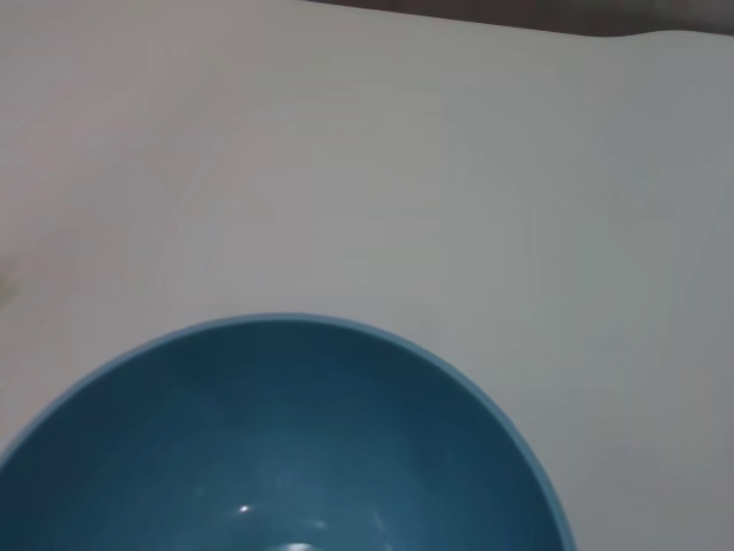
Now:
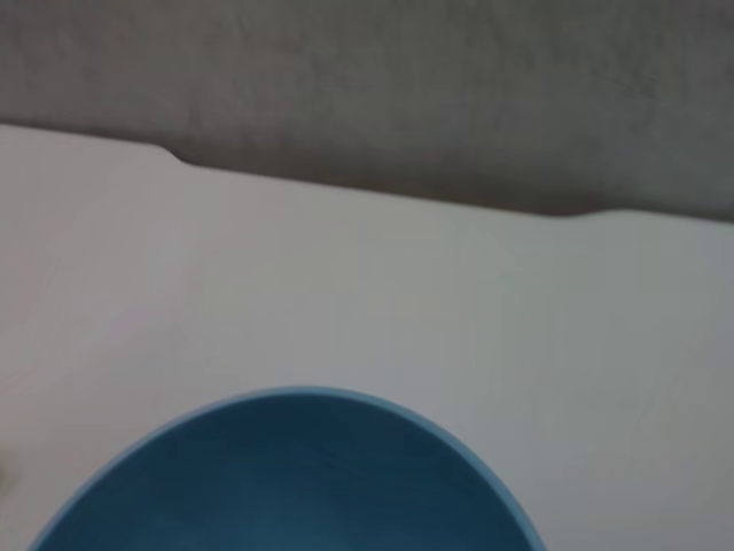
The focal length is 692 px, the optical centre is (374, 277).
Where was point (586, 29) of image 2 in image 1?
out of view
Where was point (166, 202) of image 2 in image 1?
[163, 16]
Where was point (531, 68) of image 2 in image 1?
out of view
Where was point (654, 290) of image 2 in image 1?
[703, 101]
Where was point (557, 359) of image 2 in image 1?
[594, 170]
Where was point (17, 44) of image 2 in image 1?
out of view
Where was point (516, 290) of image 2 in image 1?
[550, 102]
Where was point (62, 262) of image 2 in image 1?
[53, 75]
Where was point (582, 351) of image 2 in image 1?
[621, 162]
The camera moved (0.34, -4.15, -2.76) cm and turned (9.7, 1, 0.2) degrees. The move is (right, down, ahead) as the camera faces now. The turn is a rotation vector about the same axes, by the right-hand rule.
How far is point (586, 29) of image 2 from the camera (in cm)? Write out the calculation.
Match in image 1: out of view, so can't triangulate
Depth ≈ 45.5 cm
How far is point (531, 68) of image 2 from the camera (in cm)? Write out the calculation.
Match in image 1: out of view, so can't triangulate
Depth ≈ 48.3 cm
